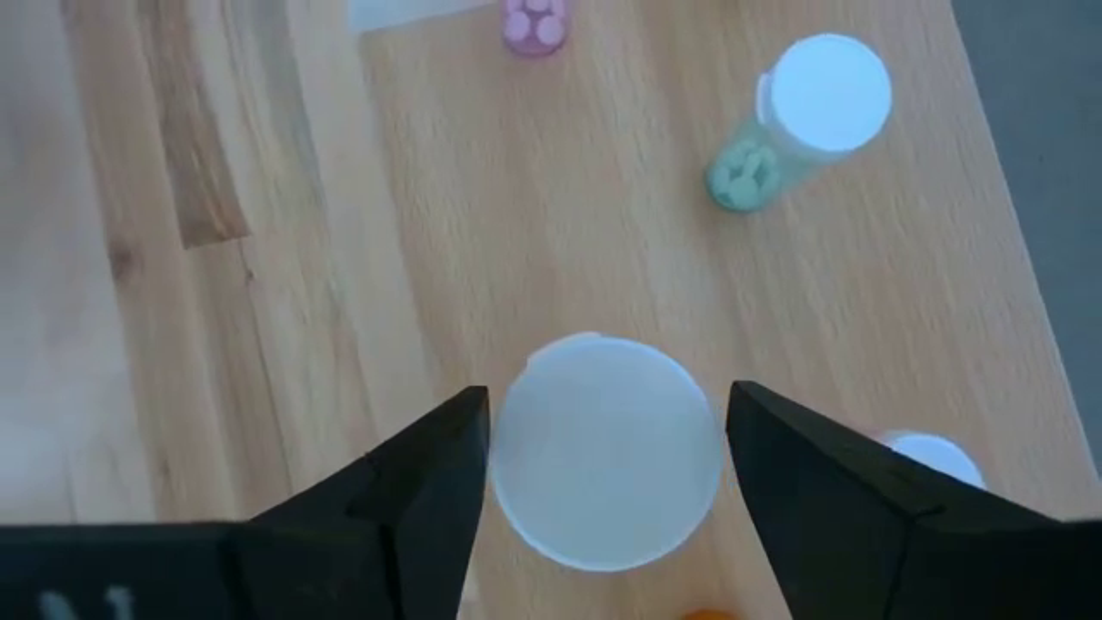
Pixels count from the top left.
- the white cap real width: 1.5in
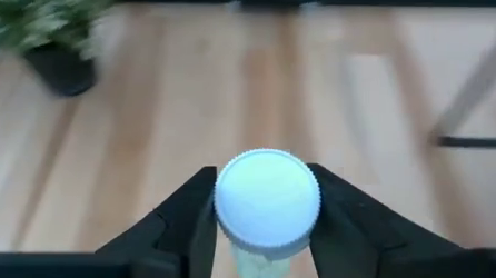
- the pale green bottle real width: 1.0in
